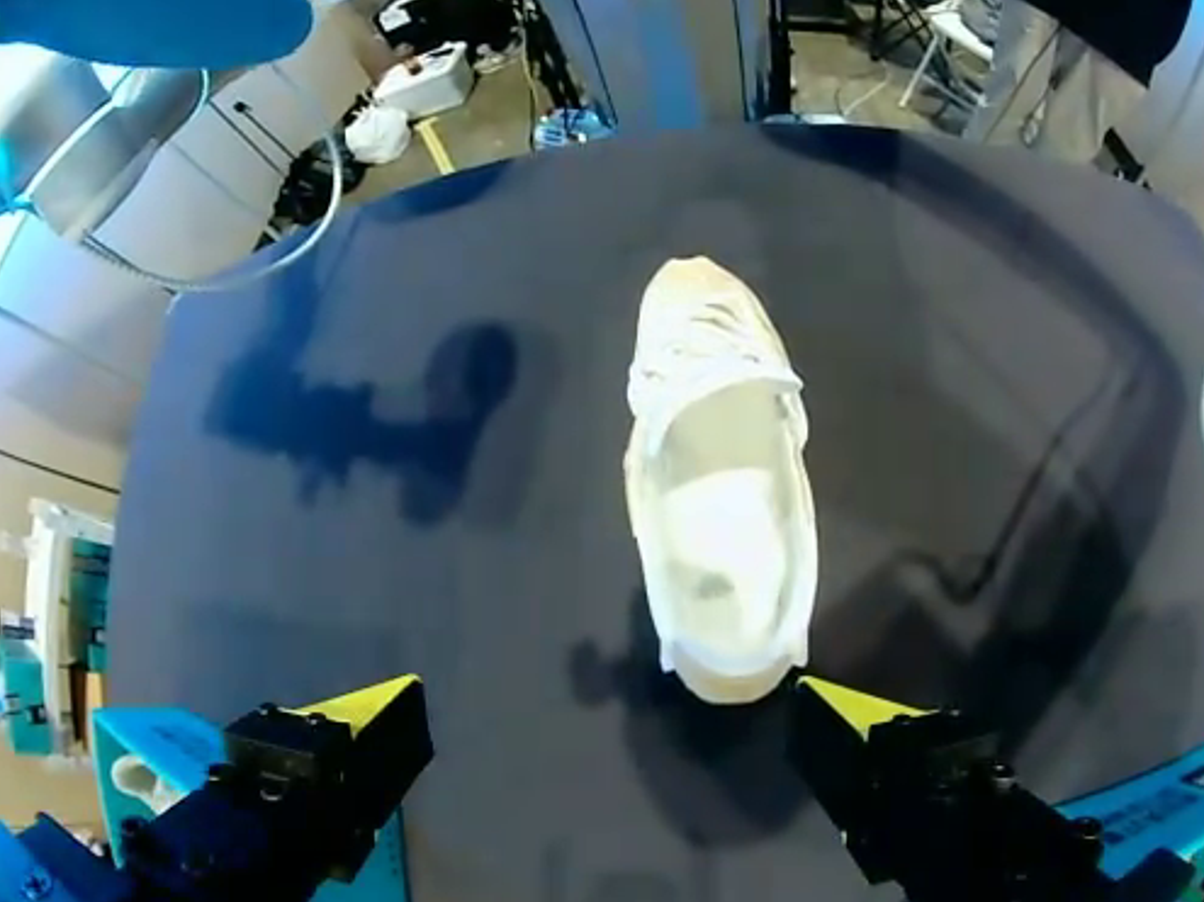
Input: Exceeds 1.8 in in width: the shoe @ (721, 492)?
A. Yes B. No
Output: A. Yes
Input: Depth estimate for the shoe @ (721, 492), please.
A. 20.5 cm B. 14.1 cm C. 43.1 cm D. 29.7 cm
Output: D. 29.7 cm
